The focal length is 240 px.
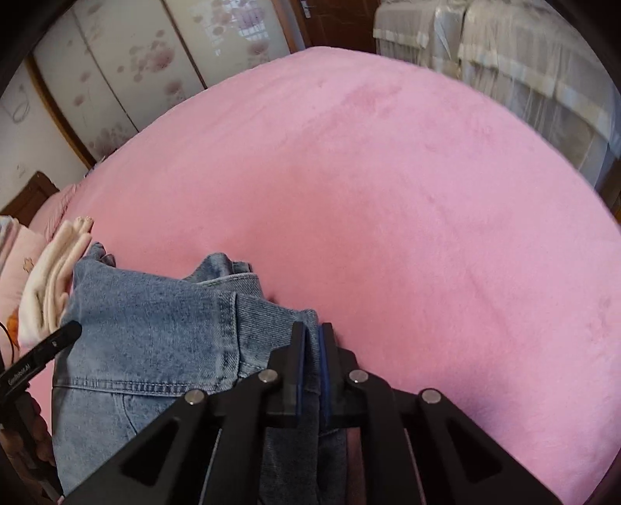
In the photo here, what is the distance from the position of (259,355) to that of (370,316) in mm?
65

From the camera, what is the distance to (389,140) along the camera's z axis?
0.214 meters

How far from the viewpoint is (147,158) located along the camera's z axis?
461 mm

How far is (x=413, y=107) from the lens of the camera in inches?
9.66

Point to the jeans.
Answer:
(155, 330)

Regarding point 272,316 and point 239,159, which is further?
point 239,159

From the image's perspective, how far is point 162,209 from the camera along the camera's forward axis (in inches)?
10.42

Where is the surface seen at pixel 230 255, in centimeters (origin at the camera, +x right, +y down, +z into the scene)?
(-6.6, -1.0, 18.5)

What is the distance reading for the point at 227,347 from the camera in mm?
129

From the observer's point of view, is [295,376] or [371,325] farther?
[371,325]

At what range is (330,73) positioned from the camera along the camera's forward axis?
416mm

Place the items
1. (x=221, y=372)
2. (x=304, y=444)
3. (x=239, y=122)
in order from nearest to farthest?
(x=304, y=444)
(x=221, y=372)
(x=239, y=122)

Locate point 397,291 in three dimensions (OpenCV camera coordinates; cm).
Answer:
(4.9, 1.4, 13.2)

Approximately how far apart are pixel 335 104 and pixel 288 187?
0.194 meters

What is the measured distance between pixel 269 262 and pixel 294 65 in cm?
78.2

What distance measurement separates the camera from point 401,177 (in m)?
0.181

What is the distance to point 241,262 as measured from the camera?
166 mm

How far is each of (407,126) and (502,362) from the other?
24.8 cm
